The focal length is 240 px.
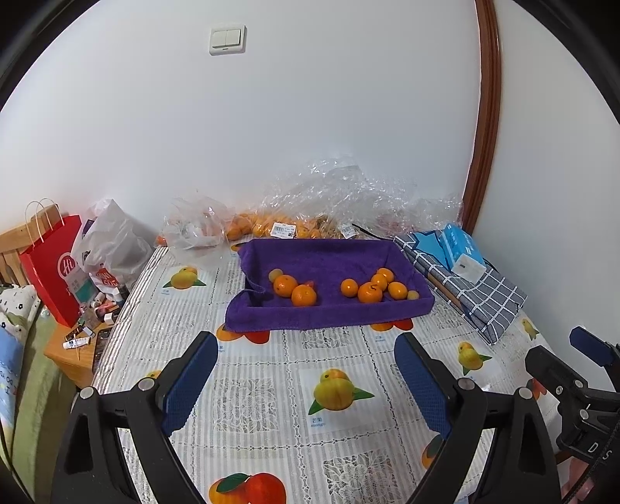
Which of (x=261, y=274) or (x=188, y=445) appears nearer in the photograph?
(x=188, y=445)

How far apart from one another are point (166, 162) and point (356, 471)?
2.430ft

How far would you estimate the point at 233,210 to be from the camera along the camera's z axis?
59.4 centimetres

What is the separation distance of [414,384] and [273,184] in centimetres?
58.7

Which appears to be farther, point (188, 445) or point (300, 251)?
point (300, 251)

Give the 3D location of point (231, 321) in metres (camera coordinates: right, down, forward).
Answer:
(-0.111, 0.078, 0.335)

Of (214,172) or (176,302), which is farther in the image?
(214,172)

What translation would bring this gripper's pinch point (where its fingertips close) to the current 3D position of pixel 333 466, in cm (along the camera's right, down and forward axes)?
(3.0, 18.0, 6.1)

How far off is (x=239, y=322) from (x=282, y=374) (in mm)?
101

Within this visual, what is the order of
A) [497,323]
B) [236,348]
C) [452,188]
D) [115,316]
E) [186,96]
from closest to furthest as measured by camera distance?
[236,348]
[497,323]
[186,96]
[115,316]
[452,188]

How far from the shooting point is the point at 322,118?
51.8 centimetres

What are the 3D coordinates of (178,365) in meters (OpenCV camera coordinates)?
(-0.050, 0.037, 0.077)

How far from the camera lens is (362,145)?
22.45 inches

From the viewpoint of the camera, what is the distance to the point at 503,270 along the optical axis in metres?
0.58

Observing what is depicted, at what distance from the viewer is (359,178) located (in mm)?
605

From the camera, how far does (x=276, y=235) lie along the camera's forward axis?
561 millimetres

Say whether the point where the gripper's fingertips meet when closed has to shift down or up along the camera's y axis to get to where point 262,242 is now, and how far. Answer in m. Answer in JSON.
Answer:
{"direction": "up", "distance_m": 0.090}

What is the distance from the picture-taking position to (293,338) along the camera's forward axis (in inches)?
13.53

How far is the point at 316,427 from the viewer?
232 millimetres

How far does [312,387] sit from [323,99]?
0.61 m

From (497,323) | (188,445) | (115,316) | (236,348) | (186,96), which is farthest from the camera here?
(115,316)

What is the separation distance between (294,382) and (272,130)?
1.812 ft

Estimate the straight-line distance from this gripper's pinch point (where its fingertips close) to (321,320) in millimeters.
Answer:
229

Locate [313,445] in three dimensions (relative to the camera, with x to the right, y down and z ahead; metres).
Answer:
(0.008, 0.197, 0.214)

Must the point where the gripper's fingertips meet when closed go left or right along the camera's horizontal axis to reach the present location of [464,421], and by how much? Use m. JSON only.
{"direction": "right", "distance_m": 0.049}

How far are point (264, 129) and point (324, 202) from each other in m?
0.25

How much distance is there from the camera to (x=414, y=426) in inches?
9.01
